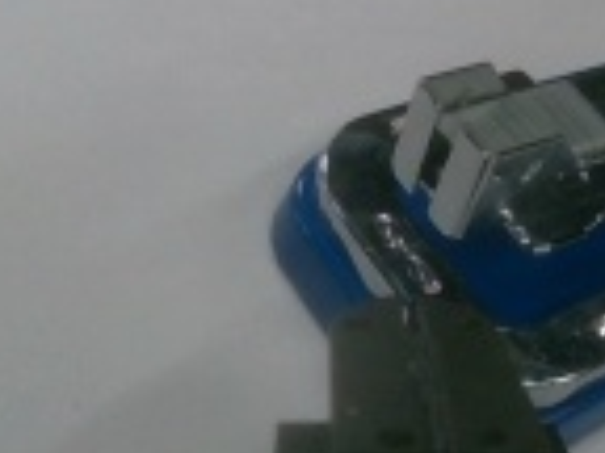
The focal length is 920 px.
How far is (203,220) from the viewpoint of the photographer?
14.5cm

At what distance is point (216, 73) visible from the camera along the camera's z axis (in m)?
0.17

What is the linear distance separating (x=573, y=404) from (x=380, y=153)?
4.4cm

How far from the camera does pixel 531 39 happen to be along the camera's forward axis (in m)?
0.19

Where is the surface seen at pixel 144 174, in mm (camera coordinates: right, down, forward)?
(-25, -8, 150)

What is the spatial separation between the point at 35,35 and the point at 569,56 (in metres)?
0.10

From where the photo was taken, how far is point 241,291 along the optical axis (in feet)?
0.45

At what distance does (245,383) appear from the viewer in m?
0.13

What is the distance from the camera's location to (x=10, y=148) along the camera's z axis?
0.15 m

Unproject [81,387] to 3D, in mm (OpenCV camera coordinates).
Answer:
(-30, 22, 123)

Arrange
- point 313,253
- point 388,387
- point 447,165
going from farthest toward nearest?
point 313,253 > point 447,165 > point 388,387

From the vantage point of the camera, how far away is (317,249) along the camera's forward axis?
0.435ft

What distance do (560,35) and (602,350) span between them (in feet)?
0.30

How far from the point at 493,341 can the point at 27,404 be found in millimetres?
64

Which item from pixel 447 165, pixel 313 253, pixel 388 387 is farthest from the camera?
pixel 313 253

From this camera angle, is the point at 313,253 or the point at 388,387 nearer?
the point at 388,387

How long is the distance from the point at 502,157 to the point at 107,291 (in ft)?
0.20

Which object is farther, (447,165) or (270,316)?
(270,316)

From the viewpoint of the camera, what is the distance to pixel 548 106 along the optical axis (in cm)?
11.7

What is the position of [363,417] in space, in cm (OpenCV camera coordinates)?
(0.5, 1.7, 8.0)

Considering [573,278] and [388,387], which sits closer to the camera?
[388,387]

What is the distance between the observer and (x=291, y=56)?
0.573 ft

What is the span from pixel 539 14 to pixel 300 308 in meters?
0.10
